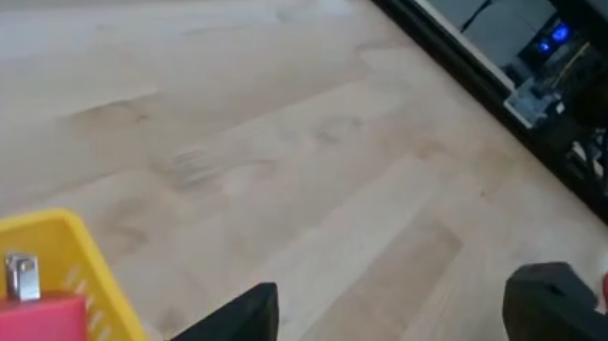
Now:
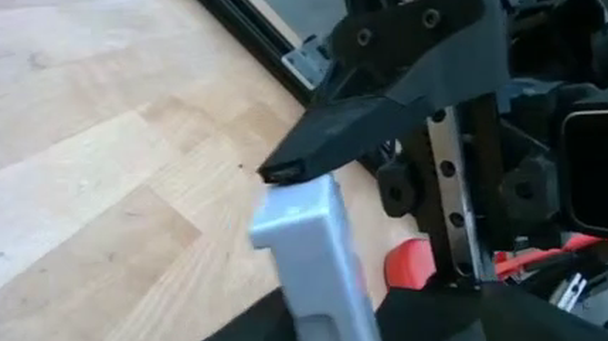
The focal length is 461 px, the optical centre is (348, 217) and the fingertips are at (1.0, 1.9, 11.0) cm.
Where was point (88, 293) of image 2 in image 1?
[405, 280]
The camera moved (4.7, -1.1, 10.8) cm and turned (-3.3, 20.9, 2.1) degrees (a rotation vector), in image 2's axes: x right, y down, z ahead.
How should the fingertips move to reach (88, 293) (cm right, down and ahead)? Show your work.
Same point in image 1: (405, 280)
Lens distortion: small
Without the rotation = (405, 280) rotated by (3.3, -20.9, -2.1) degrees = (236, 255)
Disparity in x = 236 − 88 = 148 px
Pixels from centre = 236 − 348 = -112 px
Depth = (focal length × move right − pixels from centre × move ahead) / disparity = (461 × 4.7 − (-112) × 10.8) / 148 = (2166.7 − (-1209.6)) / 148 = 3376.3 / 148 = 22.8 cm
Right of the camera = (x − centre x) × depth / focal length = (88 − 348) × 22.8 / 461 = -12.9 cm
Down from the camera = (y − centre y) × depth / focal length = (293 − 217) × 22.8 / 461 = 3.8 cm
From the fingertips = (right, down, depth) − fingertips = (-12.9, 3.8, 22.8) − (1.0, 1.9, 11.0) = (-13.9, 1.9, 11.8) cm
Between the fingers? no
